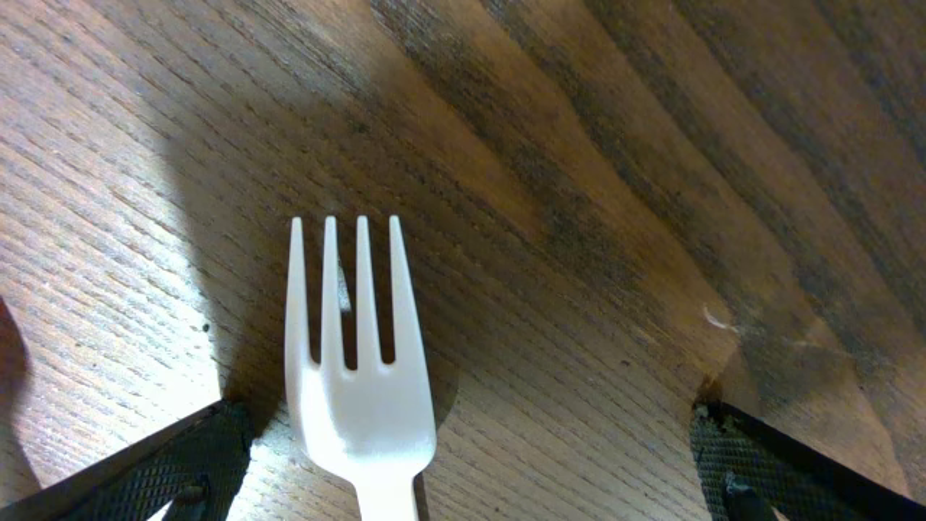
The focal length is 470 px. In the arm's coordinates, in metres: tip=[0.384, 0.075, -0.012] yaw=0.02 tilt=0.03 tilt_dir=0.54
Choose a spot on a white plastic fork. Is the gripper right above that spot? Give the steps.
White plastic fork: at (362, 413)
Going straight down, the gripper lands at: (462, 421)
Error right in the picture: about -0.019 m
Error up in the picture: about 0.009 m
Picture right, in the arm's axes = (cos(yaw), sin(yaw)) = (cos(0.02), sin(0.02)) = (1.000, 0.020)
Picture up, in the arm's axes = (-sin(yaw), cos(yaw)) = (-0.020, 1.000)
Move = error right * picture right + error up * picture up = -0.019 * (1.000, 0.020) + 0.009 * (-0.020, 1.000) = (-0.019, 0.009) m
Target = tip + move = (0.384, 0.075) + (-0.019, 0.009) = (0.365, 0.084) m
Length of the move = sqrt((-0.019)^2 + 0.009^2) = 0.021 m
Lined up (within 0.02 m)? 0.021 >= 0.02, so no
